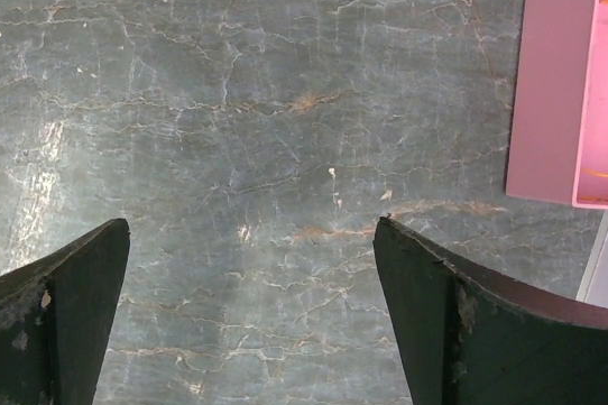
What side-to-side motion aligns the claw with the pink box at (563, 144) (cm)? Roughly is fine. It comes to 21 cm right.
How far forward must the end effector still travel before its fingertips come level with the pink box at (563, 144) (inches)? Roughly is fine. Still 5 in.
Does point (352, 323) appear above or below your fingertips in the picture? Point (352, 323) appears below the fingertips in the picture.
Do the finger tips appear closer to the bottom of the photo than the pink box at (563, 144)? Yes.
